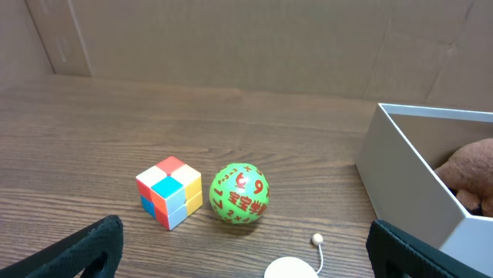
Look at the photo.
Determine if the brown plush toy is positioned left of the end effector. True or false?
Answer:
false
Please check if the fingers are aligned to the multicoloured cube within 5 cm. True or false?
Answer:
false
